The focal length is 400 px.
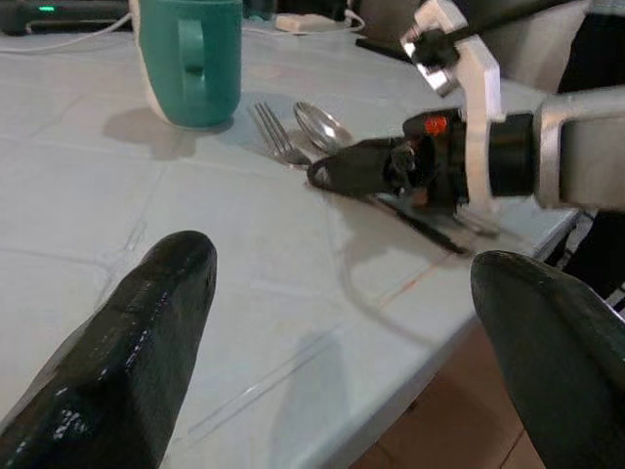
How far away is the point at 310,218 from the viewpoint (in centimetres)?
24.9

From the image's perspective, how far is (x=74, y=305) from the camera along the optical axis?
0.174 m

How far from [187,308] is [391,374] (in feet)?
0.373

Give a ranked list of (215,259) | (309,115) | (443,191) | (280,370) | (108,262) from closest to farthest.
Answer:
(215,259) < (280,370) < (108,262) < (443,191) < (309,115)

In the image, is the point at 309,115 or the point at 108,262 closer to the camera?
the point at 108,262

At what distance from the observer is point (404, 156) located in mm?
222

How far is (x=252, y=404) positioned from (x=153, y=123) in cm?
26.7

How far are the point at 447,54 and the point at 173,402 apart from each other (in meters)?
0.205

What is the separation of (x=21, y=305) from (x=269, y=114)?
259 millimetres

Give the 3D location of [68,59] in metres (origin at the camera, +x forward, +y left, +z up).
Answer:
(0.450, 0.280, 0.200)

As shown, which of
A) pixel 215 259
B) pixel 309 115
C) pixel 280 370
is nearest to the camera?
pixel 215 259

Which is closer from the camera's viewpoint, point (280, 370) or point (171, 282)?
point (171, 282)

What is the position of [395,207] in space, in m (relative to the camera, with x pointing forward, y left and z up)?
(0.268, -0.053, 0.018)

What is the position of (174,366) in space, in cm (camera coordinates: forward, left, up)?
(7.3, 2.6, -2.4)

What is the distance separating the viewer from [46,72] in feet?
1.326

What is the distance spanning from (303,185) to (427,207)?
0.284ft

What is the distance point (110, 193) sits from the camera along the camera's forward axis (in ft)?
0.805

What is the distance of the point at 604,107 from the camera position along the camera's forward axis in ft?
0.600

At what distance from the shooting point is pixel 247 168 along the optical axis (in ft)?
0.953

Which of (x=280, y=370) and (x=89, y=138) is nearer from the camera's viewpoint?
(x=280, y=370)

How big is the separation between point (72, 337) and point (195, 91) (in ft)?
0.843

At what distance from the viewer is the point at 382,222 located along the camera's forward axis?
25.4 centimetres

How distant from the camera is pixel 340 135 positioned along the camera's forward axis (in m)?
0.323
